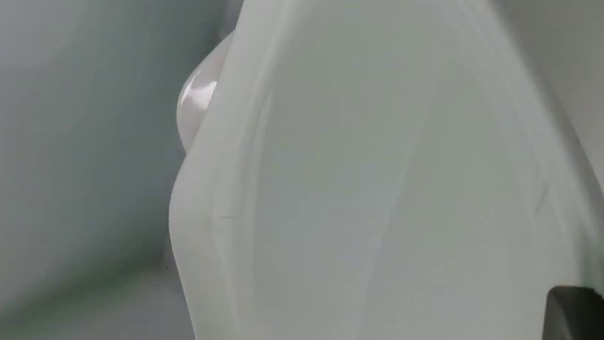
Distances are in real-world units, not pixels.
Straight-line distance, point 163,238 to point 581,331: 0.390 m.
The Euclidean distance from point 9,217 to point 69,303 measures 0.082 m.
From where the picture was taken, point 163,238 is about 0.460 m away.
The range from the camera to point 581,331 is 0.096 m.
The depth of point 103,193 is 0.400 m.
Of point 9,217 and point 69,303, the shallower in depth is point 9,217.
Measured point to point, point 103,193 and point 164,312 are 0.092 m apart.
